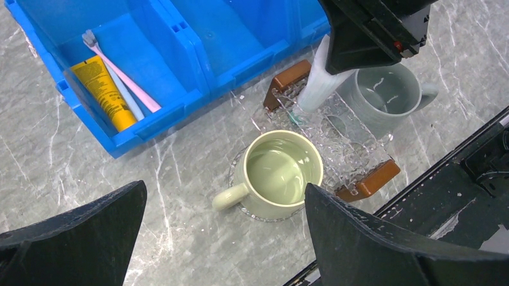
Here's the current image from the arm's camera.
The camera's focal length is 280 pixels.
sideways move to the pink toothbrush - 217 millimeters left
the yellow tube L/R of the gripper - Left
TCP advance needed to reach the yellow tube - 269 millimeters
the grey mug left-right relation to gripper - Right
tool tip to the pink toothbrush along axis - 314 millimeters
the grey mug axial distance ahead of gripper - 270 millimeters
